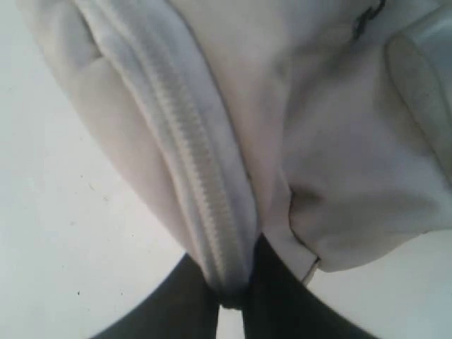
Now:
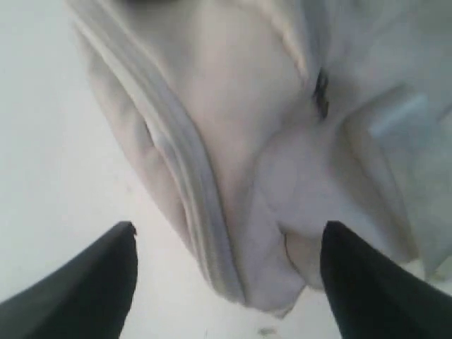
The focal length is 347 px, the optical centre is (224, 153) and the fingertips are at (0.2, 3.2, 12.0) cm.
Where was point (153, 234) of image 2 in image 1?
[133, 236]
